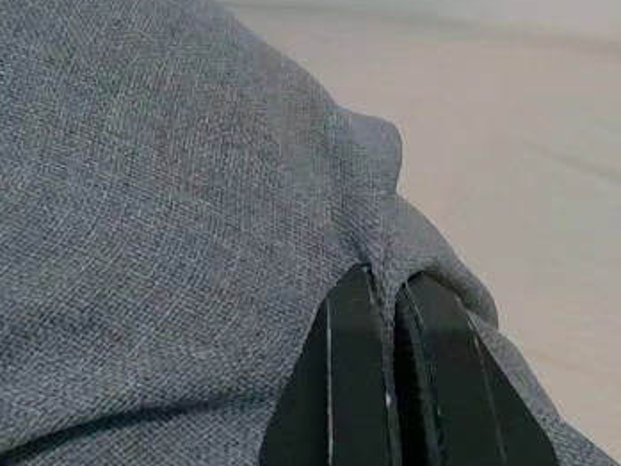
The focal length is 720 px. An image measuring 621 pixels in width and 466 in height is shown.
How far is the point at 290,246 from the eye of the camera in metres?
0.11

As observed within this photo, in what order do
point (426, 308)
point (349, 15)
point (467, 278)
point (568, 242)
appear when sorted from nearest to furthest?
point (426, 308) → point (467, 278) → point (568, 242) → point (349, 15)

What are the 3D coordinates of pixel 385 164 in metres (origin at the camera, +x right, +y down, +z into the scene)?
(0.013, -0.012, 0.128)

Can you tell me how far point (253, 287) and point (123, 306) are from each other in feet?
0.06

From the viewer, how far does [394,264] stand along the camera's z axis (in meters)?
0.10

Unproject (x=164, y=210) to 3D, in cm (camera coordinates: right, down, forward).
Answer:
(-2.2, -0.3, 11.0)

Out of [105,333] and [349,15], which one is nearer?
[105,333]

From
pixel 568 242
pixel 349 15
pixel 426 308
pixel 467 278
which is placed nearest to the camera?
pixel 426 308

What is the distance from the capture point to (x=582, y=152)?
0.72m

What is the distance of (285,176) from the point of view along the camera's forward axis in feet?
0.40

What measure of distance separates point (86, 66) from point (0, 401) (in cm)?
5.3

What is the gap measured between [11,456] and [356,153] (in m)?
0.07

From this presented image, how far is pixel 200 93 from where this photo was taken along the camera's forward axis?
12.2 centimetres

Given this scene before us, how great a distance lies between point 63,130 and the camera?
0.11 metres

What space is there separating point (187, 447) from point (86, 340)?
0.02 m

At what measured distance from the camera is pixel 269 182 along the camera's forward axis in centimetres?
11.9

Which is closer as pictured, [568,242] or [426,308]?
[426,308]

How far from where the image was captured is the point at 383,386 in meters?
0.08

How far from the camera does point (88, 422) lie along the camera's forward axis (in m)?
0.10

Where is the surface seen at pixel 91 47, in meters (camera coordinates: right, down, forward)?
(-0.036, -0.030, 0.117)

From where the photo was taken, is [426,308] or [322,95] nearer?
[426,308]

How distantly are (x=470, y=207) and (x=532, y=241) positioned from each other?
0.210 ft

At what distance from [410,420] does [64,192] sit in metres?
0.06
